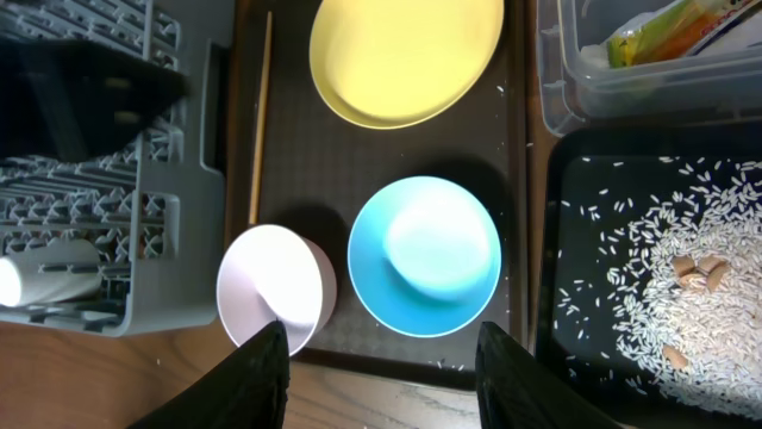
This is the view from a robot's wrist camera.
The yellow plate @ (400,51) sits 32.6cm from the gripper's fingertips.
The lateral correction needed for the black tray @ (331,161) is to the left.
The black tray @ (331,161) lies ahead of the gripper tips, along the gripper axis, by 30.0cm.
